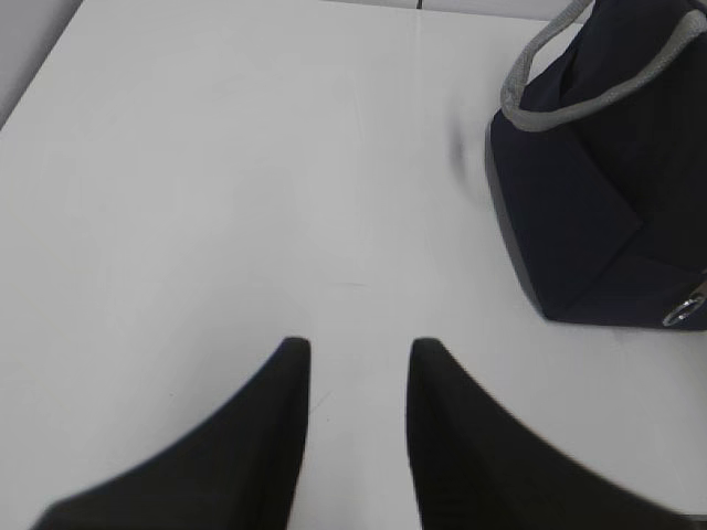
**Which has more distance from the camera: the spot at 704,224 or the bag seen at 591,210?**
The bag seen at 591,210

